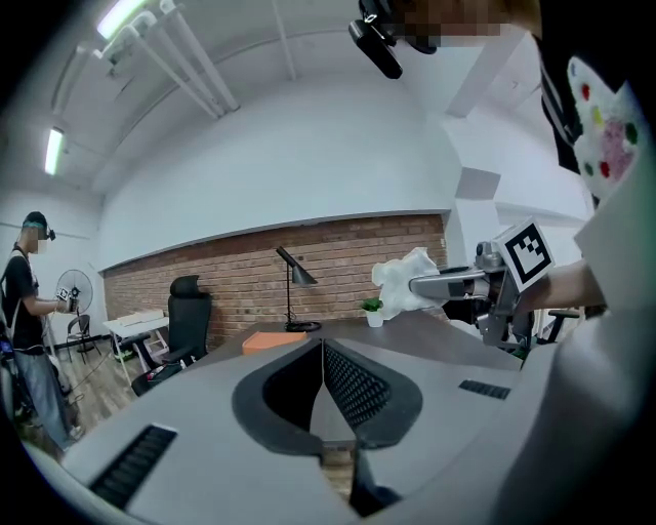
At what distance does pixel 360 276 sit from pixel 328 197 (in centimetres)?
57.0

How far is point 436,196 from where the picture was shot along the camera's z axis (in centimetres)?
91.0

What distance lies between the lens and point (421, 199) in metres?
0.915

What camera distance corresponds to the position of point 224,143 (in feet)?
3.365

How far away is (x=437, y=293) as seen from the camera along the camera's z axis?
0.600ft

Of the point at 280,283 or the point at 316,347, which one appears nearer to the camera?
the point at 316,347

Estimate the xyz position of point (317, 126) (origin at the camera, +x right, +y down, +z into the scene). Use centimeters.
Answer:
(-9.0, -106.9, 97.8)

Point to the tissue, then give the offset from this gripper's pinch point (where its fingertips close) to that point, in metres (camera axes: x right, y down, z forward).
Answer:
[401, 281], offset (0.104, -0.024, 0.115)

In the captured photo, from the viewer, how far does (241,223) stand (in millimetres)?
976

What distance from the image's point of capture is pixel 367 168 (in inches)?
37.08

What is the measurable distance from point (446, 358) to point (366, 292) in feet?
2.161

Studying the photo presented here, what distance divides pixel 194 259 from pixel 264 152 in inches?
43.90

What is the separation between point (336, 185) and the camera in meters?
0.948

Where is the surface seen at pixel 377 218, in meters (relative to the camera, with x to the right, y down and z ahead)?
(0.353, -0.316, 1.063)

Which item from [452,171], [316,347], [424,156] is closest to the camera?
[316,347]

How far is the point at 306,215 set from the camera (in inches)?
37.41

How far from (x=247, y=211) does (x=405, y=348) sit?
3.976 feet

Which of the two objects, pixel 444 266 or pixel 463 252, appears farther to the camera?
pixel 444 266
